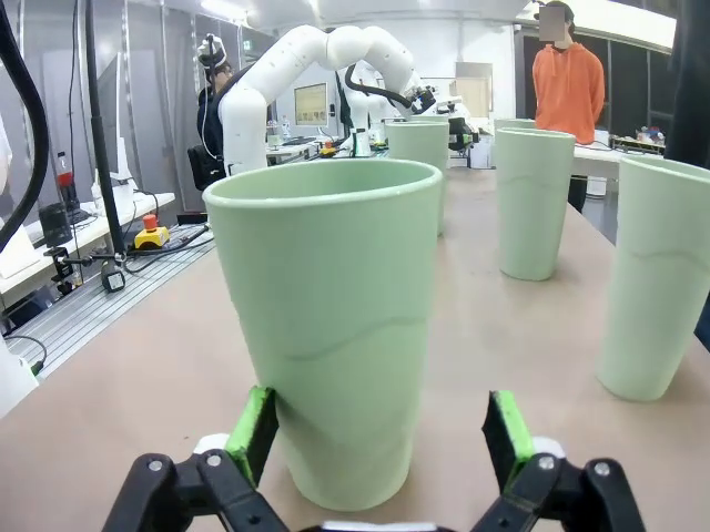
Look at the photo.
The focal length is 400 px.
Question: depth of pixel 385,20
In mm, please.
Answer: 5096 millimeters

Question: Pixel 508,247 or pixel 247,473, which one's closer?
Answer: pixel 247,473

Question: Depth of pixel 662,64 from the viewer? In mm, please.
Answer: 4155 millimeters

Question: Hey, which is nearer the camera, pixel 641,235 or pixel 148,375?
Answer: pixel 641,235

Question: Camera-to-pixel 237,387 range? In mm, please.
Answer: 286 millimeters

